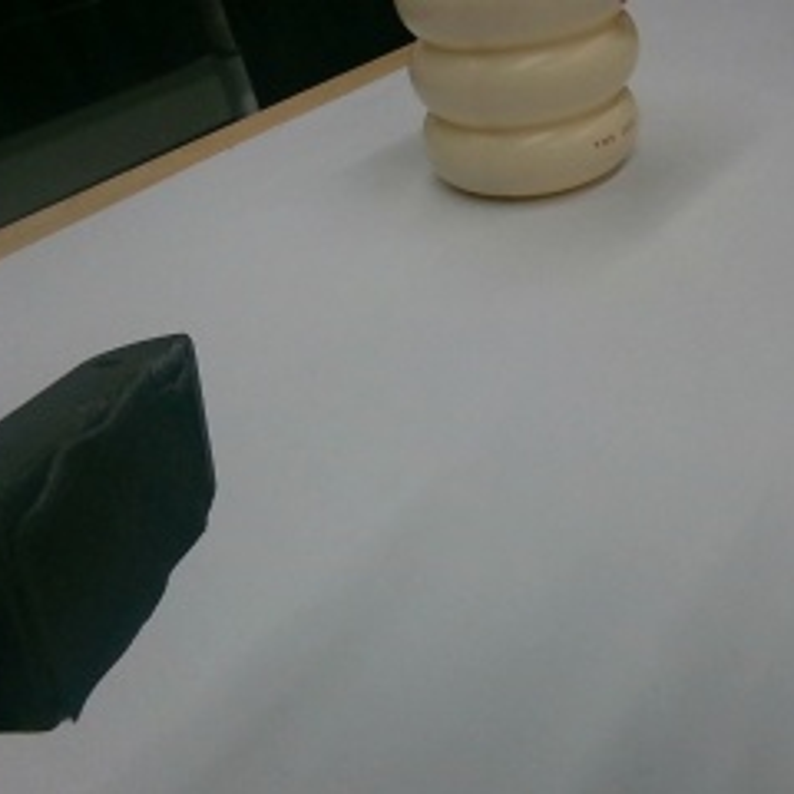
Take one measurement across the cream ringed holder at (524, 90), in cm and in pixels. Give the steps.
Actual size ≈ 9.6 cm
Opposite edges: (421, 99), (633, 99)
Size in pixels = 633 − 421 = 212 px
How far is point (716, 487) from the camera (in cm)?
19.0
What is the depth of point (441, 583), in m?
0.178
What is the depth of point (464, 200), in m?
0.342
